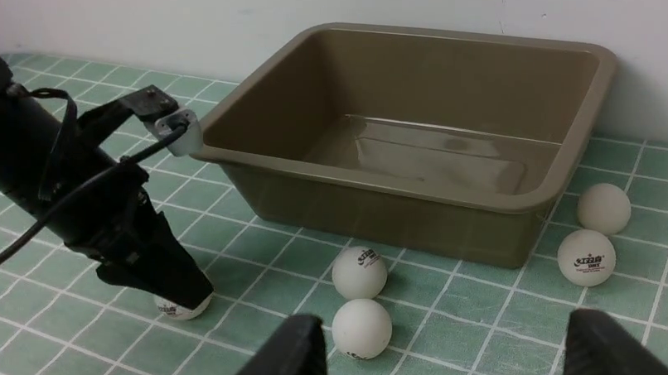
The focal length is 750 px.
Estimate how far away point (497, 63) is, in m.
0.664
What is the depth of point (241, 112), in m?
0.644
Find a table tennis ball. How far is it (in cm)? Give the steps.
Position in the image: (602, 202)
Edges: (580, 199), (629, 217)
Apparent size = √((629 − 580)² + (217 − 199)²) = 52 px
Actual size ≈ 3.9 cm
Distance = focal length × actual size / apparent size = 750 × 3.9 / 52 = 56.2 cm
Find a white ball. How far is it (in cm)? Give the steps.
Position in the image: (363, 319)
Edges: (348, 355), (375, 301)
Apparent size = √((375 − 348)² + (355 − 301)²) = 60 px
Actual size ≈ 3.9 cm
Distance = focal length × actual size / apparent size = 750 × 3.9 / 60 = 48.8 cm
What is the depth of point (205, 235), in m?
0.644
